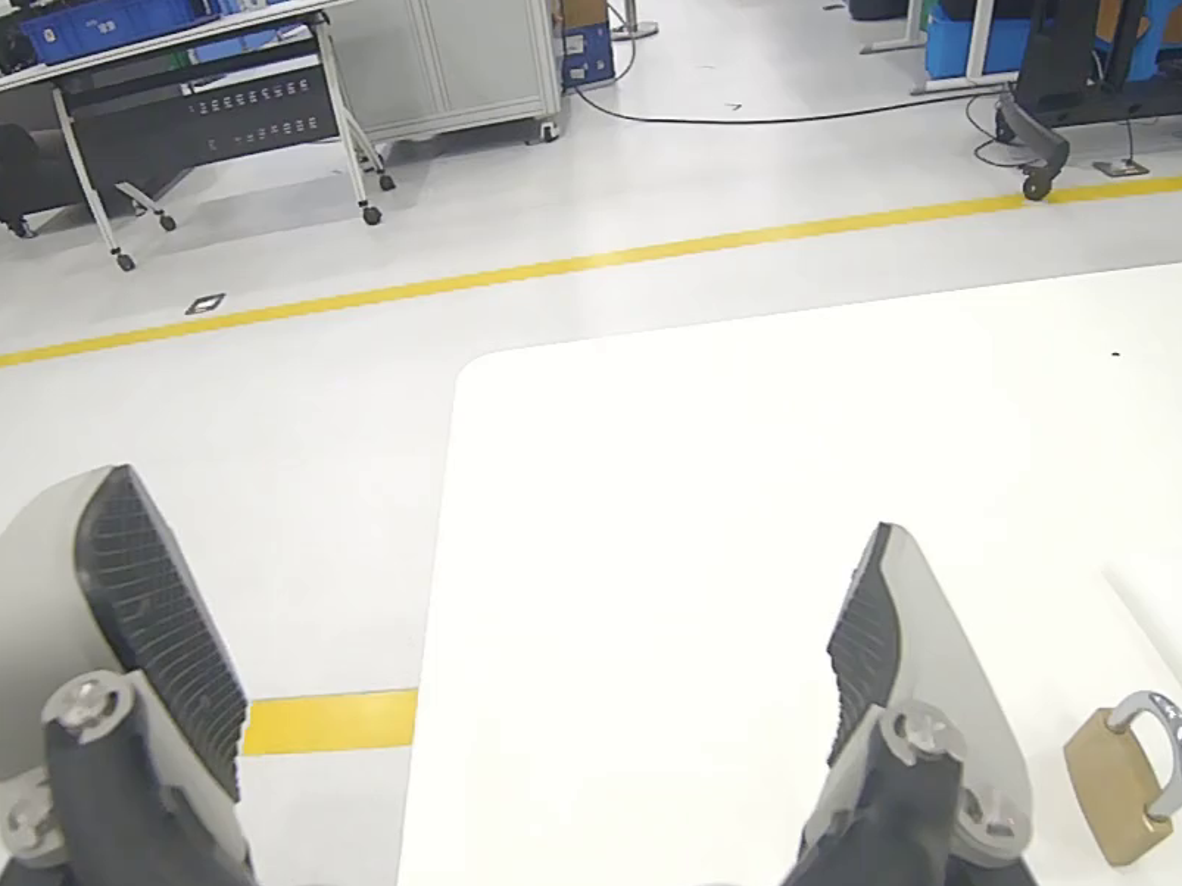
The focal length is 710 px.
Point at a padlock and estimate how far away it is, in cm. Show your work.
Position in the image: (1126, 788)
Opposite edges: (1108, 708), (1168, 835)
Span in the image = √((1168 - 1108)² + (835 - 708)²) = 140 px
Actual span ≈ 4.2 cm
Depth = focal length × actual span / span in the image = 710 × 4.2 / 140 = 21.3 cm
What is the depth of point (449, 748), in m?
0.308
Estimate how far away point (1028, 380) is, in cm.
40.5
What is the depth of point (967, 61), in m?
2.710
